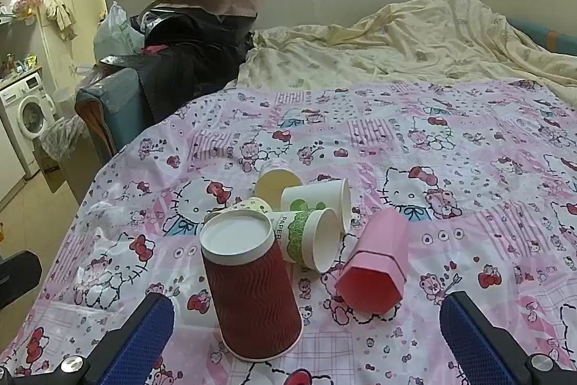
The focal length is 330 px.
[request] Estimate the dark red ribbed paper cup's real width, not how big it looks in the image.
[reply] 66 millimetres.
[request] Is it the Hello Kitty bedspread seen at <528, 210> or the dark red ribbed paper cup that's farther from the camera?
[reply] The Hello Kitty bedspread.
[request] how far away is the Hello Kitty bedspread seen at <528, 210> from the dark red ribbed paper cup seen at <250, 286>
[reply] 386 millimetres.
